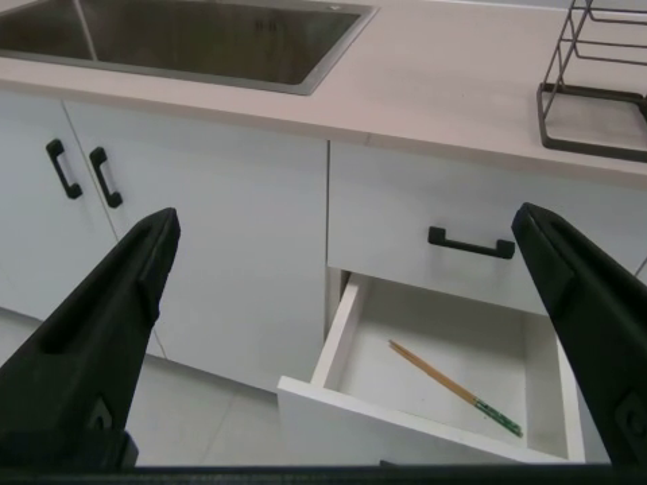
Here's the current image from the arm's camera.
### Which is farther out, point <20, 253> or point <243, 151>?
Point <20, 253>

### Which lies at a shorter distance from the camera: point <507, 431> or point <240, 99>?
Point <240, 99>

### Is the gap between the camera and point <271, 156> smaller than 10 inches? (yes/no)
No

